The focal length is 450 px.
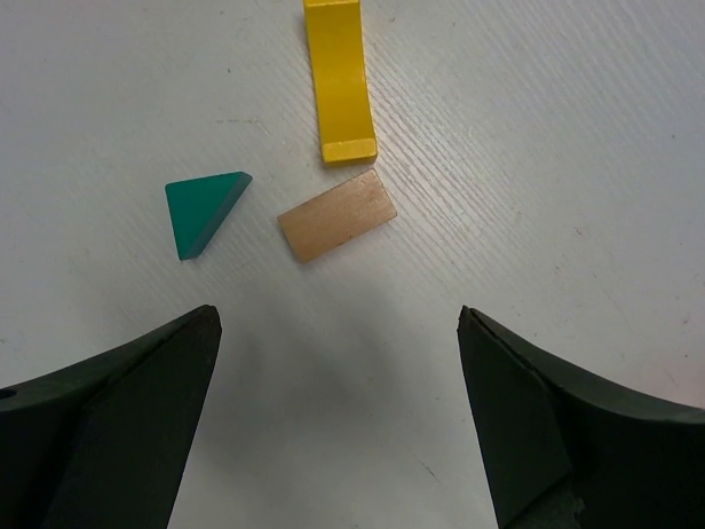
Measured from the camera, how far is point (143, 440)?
0.320ft

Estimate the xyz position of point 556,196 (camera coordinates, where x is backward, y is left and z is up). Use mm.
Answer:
(-227, -104, 35)

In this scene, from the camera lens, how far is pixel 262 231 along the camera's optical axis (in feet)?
0.743

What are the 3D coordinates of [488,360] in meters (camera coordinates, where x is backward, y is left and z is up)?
(-0.118, -0.036, -0.025)

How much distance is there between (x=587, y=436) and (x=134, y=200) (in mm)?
221

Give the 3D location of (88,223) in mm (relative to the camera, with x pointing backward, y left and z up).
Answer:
(-225, 132, 20)

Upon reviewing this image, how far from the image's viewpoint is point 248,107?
22.1 centimetres

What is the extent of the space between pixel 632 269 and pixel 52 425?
0.254 metres

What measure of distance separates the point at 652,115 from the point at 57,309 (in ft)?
1.048

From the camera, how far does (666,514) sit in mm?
55

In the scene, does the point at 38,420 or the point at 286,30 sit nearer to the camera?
the point at 38,420

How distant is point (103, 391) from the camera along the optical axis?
8.3 cm

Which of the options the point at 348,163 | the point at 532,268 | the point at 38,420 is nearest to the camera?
the point at 38,420

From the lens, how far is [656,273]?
9.14 inches

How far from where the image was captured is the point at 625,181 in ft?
0.746

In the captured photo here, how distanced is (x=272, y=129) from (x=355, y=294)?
0.302 ft

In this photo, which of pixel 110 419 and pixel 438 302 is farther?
pixel 438 302

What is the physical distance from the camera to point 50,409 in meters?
0.069

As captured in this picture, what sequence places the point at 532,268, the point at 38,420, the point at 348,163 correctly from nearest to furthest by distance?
the point at 38,420 < the point at 348,163 < the point at 532,268

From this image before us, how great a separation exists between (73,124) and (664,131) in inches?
11.67

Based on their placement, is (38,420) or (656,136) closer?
(38,420)

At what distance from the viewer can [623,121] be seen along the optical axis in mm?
224

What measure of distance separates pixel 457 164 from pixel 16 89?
21.9cm
